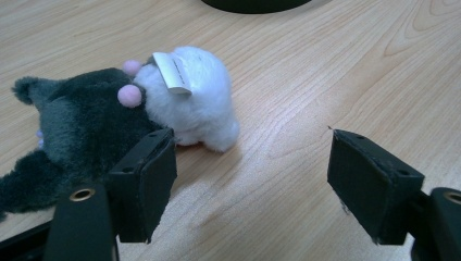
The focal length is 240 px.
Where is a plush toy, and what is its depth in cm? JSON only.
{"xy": [196, 112], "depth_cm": 11.3}
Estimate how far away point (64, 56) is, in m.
0.214
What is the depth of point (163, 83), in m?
0.109
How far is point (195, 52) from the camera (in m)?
0.117
